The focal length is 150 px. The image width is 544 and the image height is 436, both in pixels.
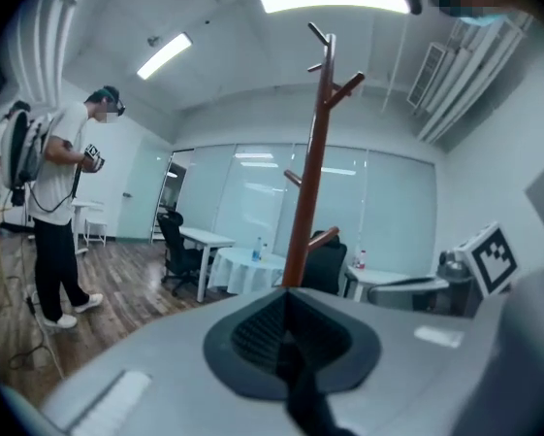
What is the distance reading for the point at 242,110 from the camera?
2698 millimetres

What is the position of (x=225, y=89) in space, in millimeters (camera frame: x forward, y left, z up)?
(2352, 987, 2587)

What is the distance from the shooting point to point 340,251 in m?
1.58

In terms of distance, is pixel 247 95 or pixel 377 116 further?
pixel 247 95

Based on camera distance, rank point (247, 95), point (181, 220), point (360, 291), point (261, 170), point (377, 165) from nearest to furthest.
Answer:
point (360, 291) < point (181, 220) < point (377, 165) < point (261, 170) < point (247, 95)

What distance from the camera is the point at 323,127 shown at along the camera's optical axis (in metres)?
0.24

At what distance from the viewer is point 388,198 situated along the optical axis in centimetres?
164.0

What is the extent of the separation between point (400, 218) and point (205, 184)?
3279mm

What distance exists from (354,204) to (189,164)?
131.37 inches

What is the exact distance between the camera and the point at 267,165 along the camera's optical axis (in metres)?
2.29

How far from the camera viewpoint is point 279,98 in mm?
2454

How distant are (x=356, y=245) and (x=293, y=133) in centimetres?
200.0

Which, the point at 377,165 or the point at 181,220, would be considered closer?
the point at 181,220

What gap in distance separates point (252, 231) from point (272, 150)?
54.21 inches

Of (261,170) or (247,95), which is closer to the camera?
(261,170)

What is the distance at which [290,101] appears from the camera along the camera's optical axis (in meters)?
2.37

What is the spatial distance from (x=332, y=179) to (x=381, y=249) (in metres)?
1.17

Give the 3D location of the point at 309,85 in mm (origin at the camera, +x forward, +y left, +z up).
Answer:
(2121, -663, 2478)

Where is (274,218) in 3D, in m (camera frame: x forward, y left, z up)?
(2.106, -0.041, -0.013)

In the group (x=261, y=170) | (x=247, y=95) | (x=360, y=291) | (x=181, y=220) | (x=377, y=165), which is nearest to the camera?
(x=360, y=291)

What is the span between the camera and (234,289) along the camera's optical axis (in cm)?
115.9

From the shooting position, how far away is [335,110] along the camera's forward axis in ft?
6.73

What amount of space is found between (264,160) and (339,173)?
3.981ft
